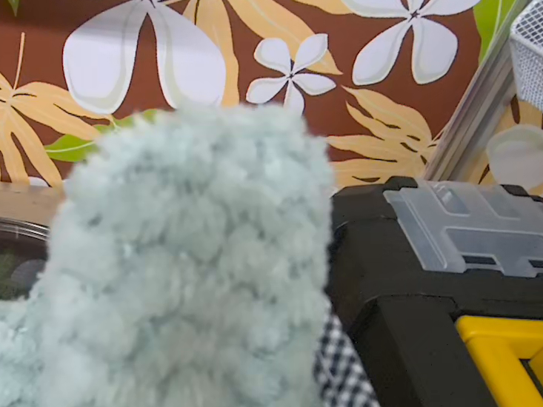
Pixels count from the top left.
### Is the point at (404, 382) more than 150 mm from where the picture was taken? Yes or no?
Yes.

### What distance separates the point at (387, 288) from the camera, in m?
Estimated at 0.342 m.

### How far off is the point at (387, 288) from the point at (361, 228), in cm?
Straight line: 5.7 cm.

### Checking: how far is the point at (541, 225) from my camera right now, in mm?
It's about 425 mm away.

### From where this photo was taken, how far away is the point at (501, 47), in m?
Close to 0.630 m.

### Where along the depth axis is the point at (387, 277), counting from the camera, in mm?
Maybe 349 mm.

